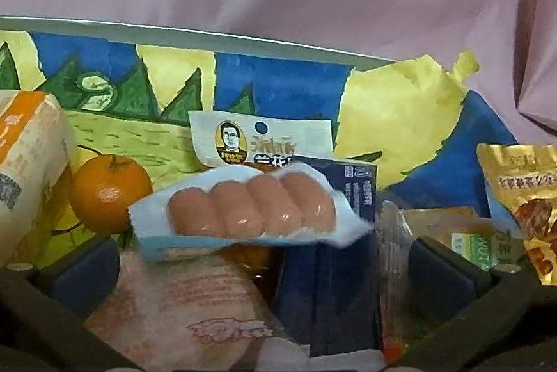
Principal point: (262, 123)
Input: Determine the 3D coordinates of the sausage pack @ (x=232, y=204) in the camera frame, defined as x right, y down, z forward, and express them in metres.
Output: (-0.010, 0.025, 0.153)
